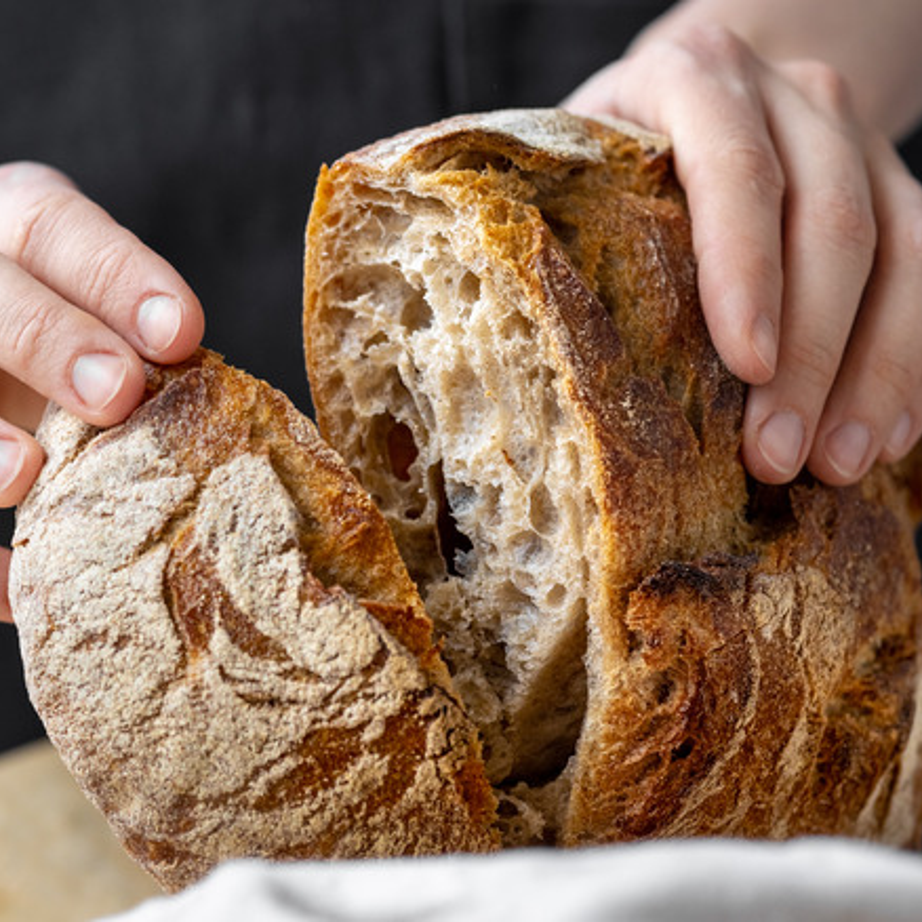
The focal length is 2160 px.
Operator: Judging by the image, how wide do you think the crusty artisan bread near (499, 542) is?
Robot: approximately 0.185 meters
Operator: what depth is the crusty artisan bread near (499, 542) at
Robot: approximately 0.454 meters
